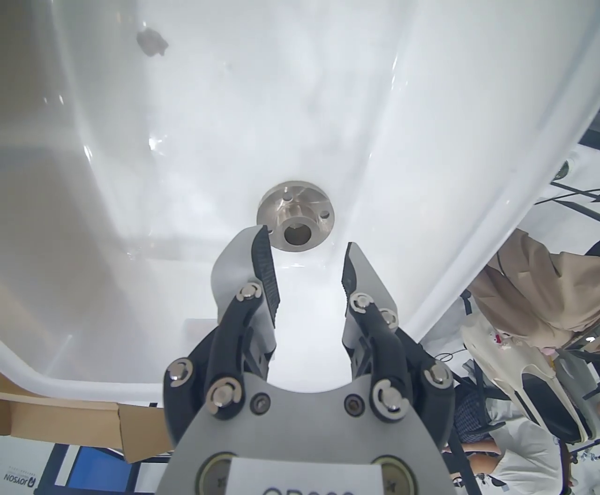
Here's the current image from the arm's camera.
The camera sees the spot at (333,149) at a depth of 5.5 in.
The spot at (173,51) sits 4.0 in from the camera.
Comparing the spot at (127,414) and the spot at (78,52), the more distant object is the spot at (127,414).
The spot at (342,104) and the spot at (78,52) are 5.3 in apart.
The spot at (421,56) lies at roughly 4.4 in from the camera.
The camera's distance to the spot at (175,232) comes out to 6.5 in.
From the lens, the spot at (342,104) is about 4.9 in away.
